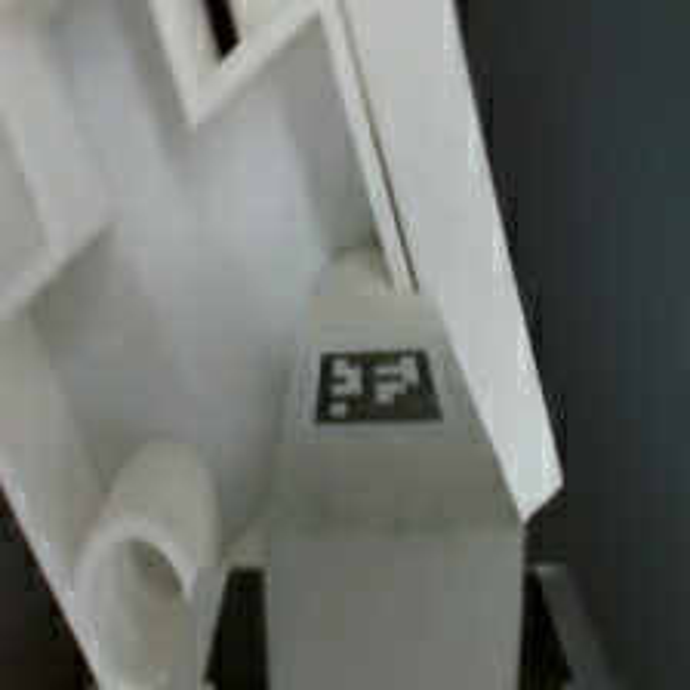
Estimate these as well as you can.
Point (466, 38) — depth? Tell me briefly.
About 13.4 centimeters from the camera.

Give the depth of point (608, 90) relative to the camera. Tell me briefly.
It's about 13.9 centimeters away.

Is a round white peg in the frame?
Yep.

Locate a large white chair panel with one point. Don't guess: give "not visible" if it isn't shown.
(217, 275)

